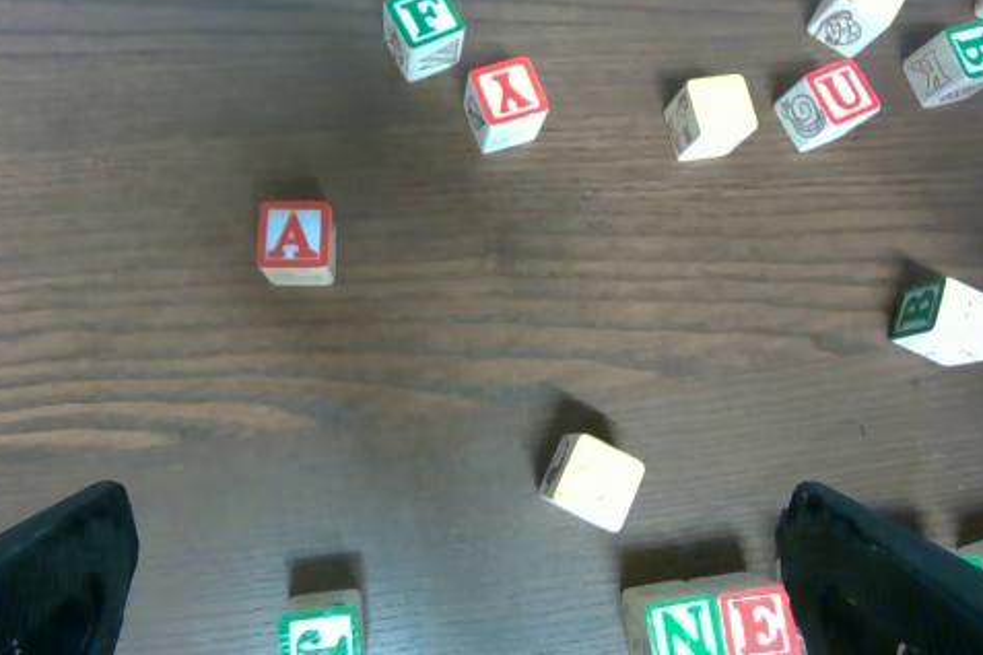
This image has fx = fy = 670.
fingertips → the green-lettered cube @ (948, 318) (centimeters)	30.9
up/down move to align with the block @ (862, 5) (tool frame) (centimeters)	up 5.2
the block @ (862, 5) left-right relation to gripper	right
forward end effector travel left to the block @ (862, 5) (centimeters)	30.0
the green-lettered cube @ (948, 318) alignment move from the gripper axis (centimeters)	right 22.8 / down 7.5
